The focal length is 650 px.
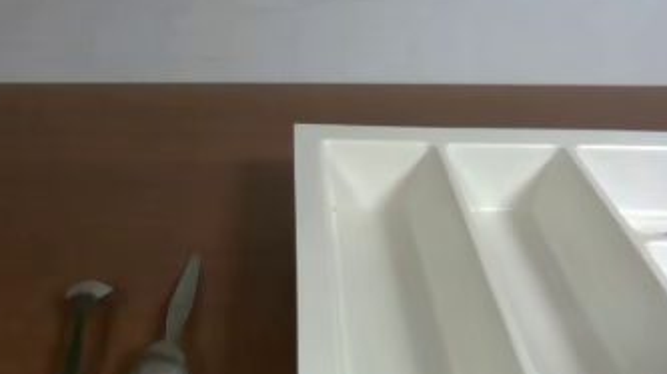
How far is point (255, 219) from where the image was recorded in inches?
16.91

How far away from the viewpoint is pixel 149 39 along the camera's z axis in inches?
23.27

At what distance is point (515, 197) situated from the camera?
453 mm

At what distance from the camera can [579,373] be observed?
13.37 inches

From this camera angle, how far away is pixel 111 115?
1.794ft

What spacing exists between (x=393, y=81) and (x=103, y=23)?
0.275 m

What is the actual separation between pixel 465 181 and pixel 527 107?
19.1 cm

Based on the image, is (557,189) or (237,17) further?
(237,17)

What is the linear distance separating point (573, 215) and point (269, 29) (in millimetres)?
321

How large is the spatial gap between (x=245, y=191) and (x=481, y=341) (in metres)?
0.209

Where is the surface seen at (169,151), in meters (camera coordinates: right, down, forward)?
(-0.129, -0.028, 0.499)

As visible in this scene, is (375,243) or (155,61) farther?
(155,61)

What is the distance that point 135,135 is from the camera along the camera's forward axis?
0.518 metres

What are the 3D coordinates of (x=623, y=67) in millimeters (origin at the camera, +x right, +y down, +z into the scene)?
(271, -112, 652)

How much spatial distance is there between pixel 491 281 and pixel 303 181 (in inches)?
4.95

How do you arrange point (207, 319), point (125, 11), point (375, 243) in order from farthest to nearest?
point (125, 11) → point (375, 243) → point (207, 319)

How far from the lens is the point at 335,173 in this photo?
0.436 metres

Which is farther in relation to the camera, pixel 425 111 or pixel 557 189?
pixel 425 111

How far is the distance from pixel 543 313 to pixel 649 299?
61 millimetres

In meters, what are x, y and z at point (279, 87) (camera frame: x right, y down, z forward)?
(-0.052, -0.093, 0.615)

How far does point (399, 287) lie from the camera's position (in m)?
0.385

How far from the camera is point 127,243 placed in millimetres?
396

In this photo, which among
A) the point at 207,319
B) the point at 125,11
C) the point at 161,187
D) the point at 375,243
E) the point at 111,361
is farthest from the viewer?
the point at 125,11
